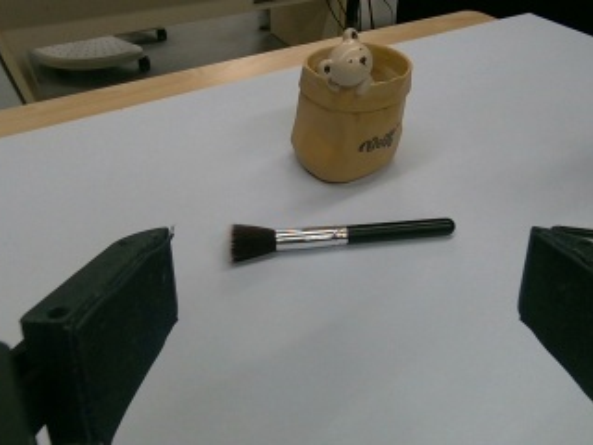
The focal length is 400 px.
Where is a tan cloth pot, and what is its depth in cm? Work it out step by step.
Position in the image: (347, 123)
Opposite edges: (298, 104), (400, 120)
Size in pixels = sqrt((400 - 298)**2 + (120 - 104)**2) = 103 px
Actual size ~ 7.4 cm
Distance = focal length * actual size / size in pixels = 400 * 7.4 / 103 = 28.7 cm
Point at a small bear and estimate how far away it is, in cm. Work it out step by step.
Position in the image: (345, 69)
Opposite edges: (333, 90), (366, 47)
Size in pixels = sqrt((366 - 333)**2 + (90 - 47)**2) = 54 px
Actual size ~ 3.1 cm
Distance = focal length * actual size / size in pixels = 400 * 3.1 / 54 = 23.0 cm
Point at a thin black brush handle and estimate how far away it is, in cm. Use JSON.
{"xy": [425, 227], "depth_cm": 26.2}
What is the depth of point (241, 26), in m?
2.18
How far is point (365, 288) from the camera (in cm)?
23.7
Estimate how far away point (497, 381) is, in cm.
19.9
